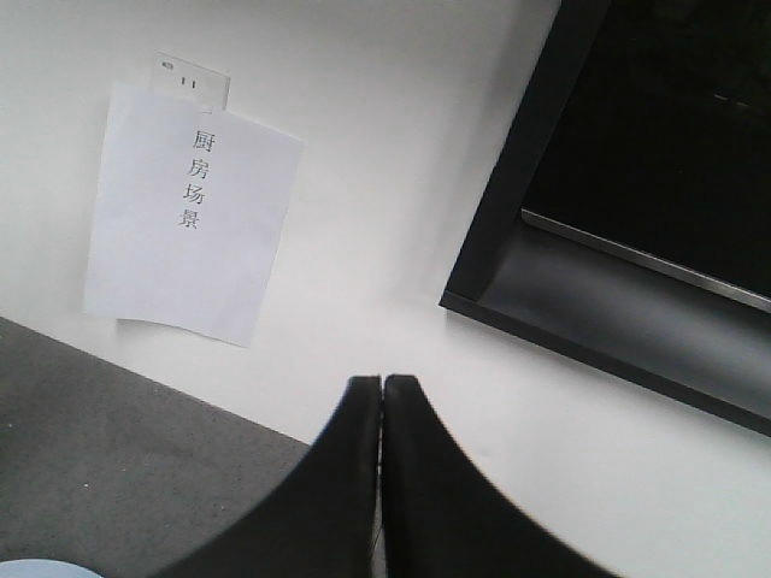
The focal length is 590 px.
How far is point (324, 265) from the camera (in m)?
0.710
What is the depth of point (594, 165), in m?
0.572
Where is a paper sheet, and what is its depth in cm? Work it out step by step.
Pixel: (196, 180)
Edge pixels: (97, 197), (279, 236)
Span in pixels = √((279 − 97)² + (236 − 197)²) = 186 px
Real span ≈ 20.4 cm
Depth = focal length × real span ÷ span in pixels = 590 × 20.4 ÷ 186 = 64.7 cm
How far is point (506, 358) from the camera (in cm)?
69.2
